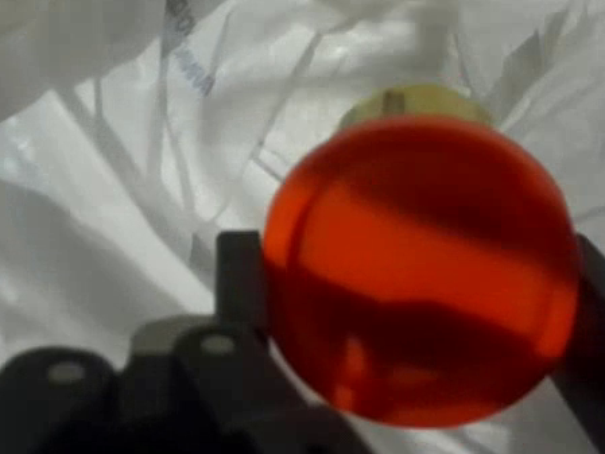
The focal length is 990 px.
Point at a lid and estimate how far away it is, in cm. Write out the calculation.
Position in the image: (421, 248)
Edges: (267, 270), (578, 270)
Apparent size = 578 − 267 = 311 px
Real size ≈ 4.6 cm
Distance = focal length × real size / apparent size = 990 × 4.6 / 311 = 14.6 cm
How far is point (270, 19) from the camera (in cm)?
24.9
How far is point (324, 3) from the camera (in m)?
0.246
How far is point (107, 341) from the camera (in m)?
0.323
